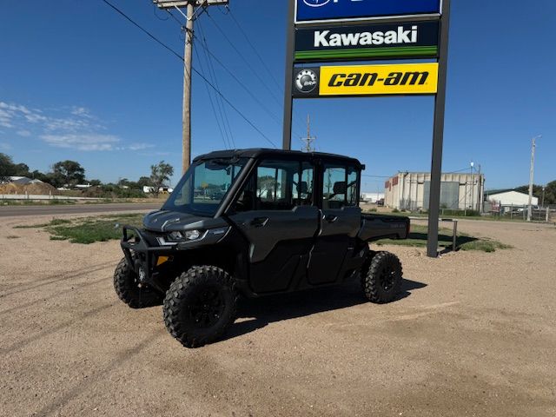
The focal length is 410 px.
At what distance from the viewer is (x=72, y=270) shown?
7.91m

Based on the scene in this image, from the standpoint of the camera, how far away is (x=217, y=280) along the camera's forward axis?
4.33 m

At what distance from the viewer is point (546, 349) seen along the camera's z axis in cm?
450

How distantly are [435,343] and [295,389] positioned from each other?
77.0 inches

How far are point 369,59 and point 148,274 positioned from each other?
918 centimetres

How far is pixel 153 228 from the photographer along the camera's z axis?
180 inches

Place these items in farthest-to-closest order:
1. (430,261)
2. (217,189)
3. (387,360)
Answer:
(430,261), (217,189), (387,360)

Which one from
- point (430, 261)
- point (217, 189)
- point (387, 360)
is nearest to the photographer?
point (387, 360)

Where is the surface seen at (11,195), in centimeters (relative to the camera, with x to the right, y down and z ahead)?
(-3818, -193, 5931)

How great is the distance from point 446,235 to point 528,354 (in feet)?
42.0

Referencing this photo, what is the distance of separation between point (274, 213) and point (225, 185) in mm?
657

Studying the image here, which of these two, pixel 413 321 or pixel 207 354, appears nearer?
pixel 207 354

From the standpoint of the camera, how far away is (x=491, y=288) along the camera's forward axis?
24.5 ft

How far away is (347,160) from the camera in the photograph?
225 inches

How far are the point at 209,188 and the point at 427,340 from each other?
306 cm

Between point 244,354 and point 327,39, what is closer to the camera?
point 244,354

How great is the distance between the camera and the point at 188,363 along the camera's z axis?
12.7 ft

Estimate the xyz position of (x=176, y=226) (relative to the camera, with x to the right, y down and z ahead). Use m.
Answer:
(-1.07, 0.19, 4.36)

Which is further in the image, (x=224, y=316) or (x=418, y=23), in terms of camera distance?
(x=418, y=23)

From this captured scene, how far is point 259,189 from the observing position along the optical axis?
15.7ft

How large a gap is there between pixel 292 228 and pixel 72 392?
2.72 meters

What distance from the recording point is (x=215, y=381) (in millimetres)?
3525

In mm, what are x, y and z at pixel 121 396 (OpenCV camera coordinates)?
(-1219, 1462, 3215)
